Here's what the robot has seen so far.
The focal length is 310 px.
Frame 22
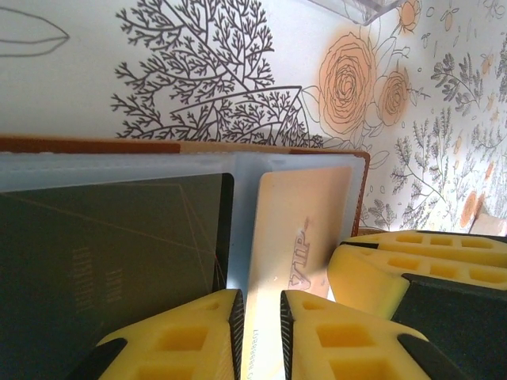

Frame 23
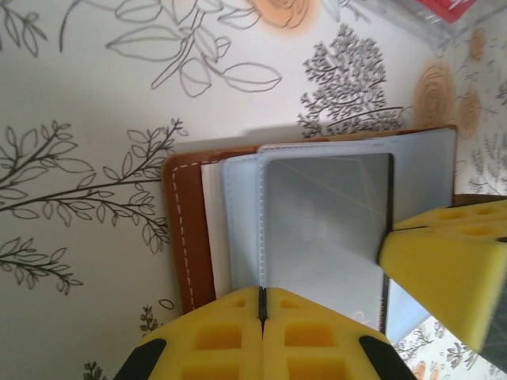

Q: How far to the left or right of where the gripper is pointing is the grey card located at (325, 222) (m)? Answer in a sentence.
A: Compared with the fingertips, the grey card located at (325, 222) sits off to the side by 0.022 m right.
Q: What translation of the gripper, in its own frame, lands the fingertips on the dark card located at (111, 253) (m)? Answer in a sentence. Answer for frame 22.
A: For the jaws to reach the dark card located at (111, 253), they need to travel 0.032 m left, 0.031 m up and 0.017 m back.
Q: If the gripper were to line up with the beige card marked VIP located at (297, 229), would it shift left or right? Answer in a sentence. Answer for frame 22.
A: The lateral correction needed for the beige card marked VIP located at (297, 229) is to the right.
